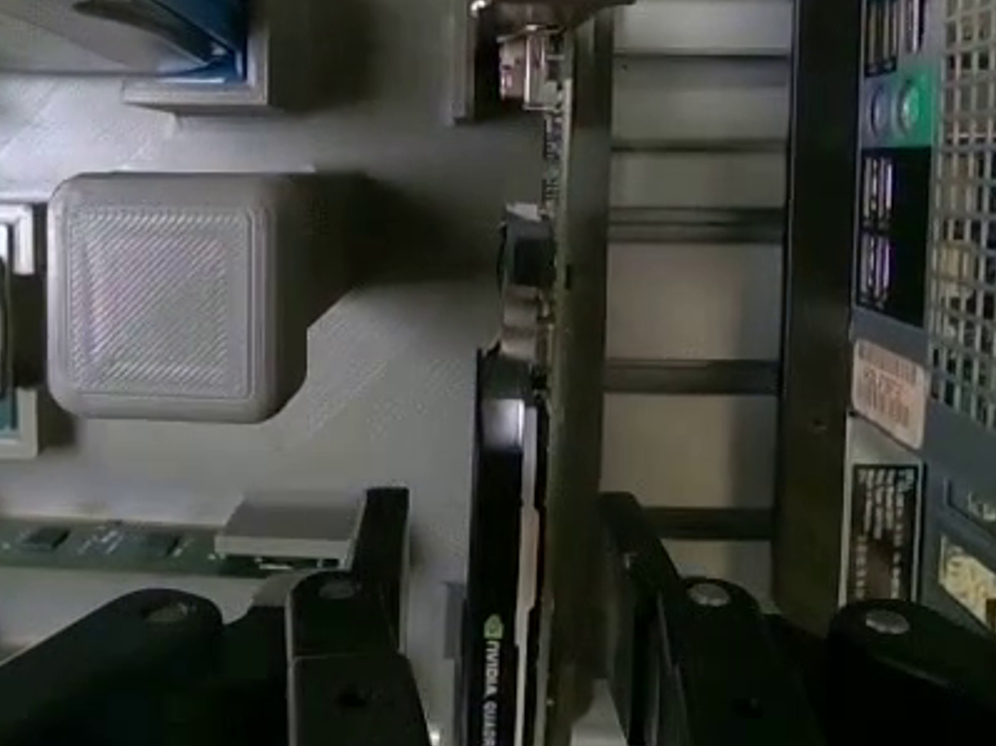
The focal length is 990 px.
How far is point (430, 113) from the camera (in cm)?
25.0
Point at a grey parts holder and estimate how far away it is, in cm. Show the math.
Position in the image: (190, 278)
Opposite edges: (197, 175), (197, 420)
Span in pixels = 420 - 175 = 245 px
True span ≈ 2.9 cm
Distance = focal length * true span / span in pixels = 990 * 2.9 / 245 = 11.7 cm
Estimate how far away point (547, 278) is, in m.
0.176
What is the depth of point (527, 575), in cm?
18.0
